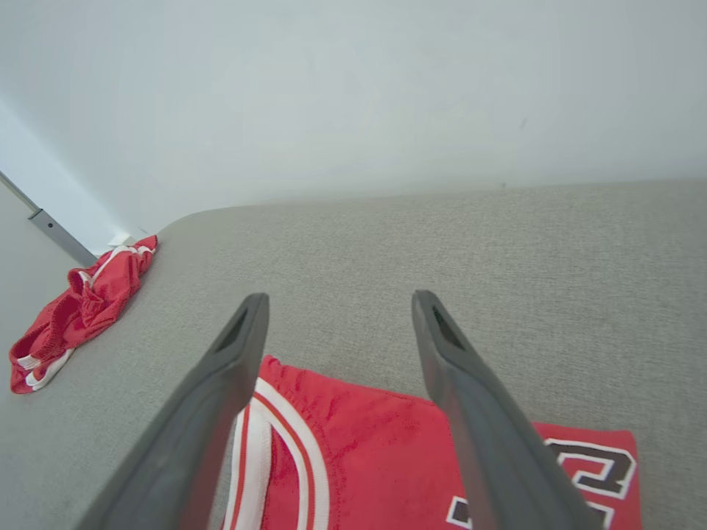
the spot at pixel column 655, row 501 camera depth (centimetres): 15
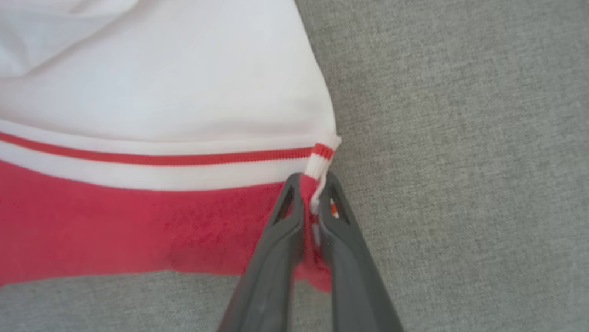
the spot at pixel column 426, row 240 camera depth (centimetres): 10
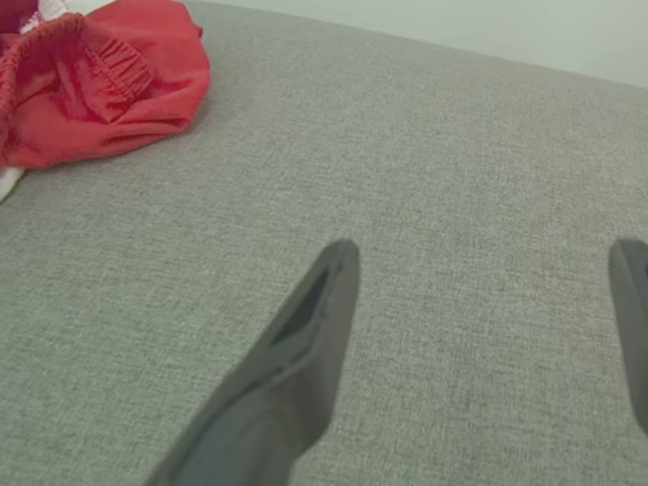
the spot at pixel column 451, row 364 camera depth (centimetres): 21
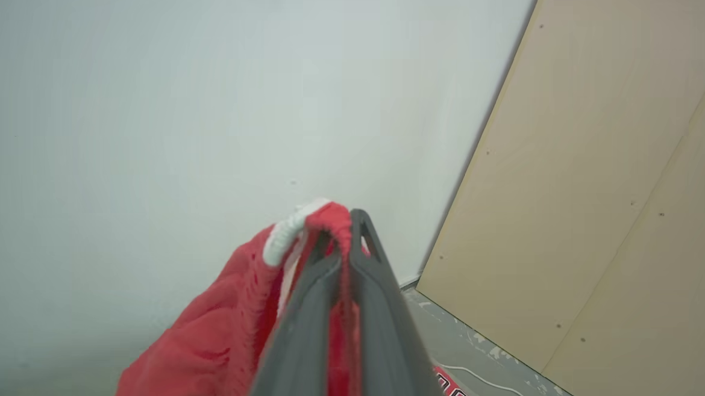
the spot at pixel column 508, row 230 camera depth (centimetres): 103
